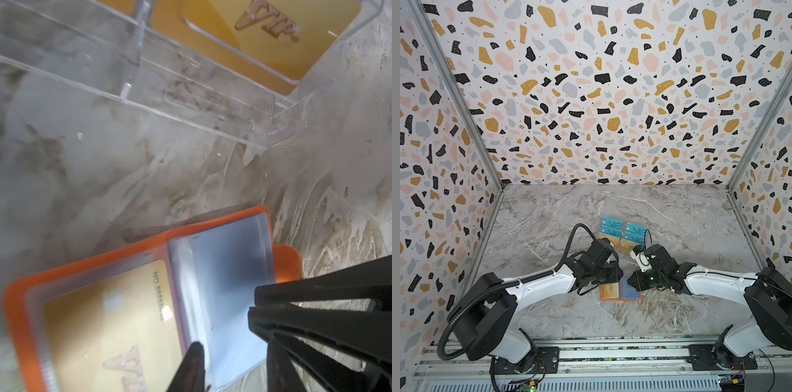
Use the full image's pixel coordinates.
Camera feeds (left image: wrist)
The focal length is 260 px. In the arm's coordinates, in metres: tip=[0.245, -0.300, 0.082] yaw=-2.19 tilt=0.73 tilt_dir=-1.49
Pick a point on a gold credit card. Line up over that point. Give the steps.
Gold credit card: at (107, 347)
Going straight down, the gripper lands at: (170, 306)
Offset right in the image ≈ -0.031 m
Offset up in the image ≈ -0.011 m
Image right, in the arm's axes = (cos(yaw), sin(yaw)) = (cos(-2.19), sin(-2.19)) = (-0.580, -0.814)
Image up, in the arm's axes = (-sin(yaw), cos(yaw)) = (0.814, -0.580)
Move = offset right · image right + offset up · image up = -0.031 · (-0.580, -0.814) + (-0.011) · (0.814, -0.580) = (0.009, 0.032) m
Goal = tip + move = (0.245, -0.300) + (0.009, 0.032) = (0.254, -0.268) m
Distance to move = √(0.009² + 0.032²) = 0.033 m
Lined up before moving (within 0.02 m)? 0.033 ≥ 0.02, so no
